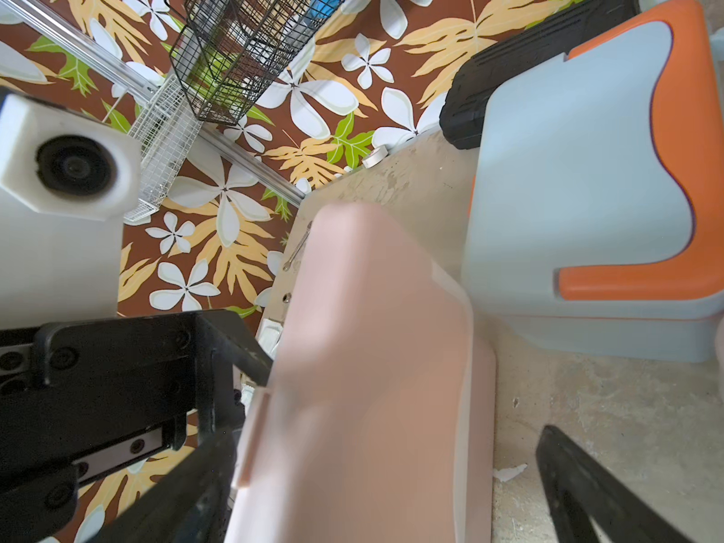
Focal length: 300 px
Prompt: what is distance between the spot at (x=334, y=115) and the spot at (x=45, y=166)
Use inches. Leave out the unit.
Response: 26.0

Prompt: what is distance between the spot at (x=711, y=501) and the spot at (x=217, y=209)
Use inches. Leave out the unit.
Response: 38.0

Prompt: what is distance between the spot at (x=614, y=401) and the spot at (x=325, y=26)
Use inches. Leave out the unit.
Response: 25.3

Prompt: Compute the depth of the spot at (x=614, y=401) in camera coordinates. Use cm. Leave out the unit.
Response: 25.5

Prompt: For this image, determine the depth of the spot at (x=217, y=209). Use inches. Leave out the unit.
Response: 33.8

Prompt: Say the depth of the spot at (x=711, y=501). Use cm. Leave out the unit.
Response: 19.8

